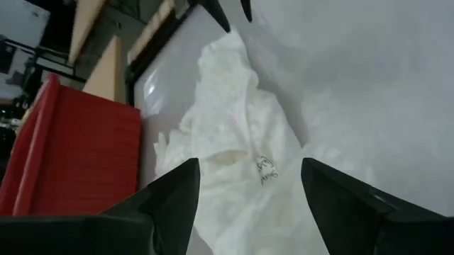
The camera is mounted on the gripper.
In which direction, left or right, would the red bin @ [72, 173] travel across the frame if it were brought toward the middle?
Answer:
right
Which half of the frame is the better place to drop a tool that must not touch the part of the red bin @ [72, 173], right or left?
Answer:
right
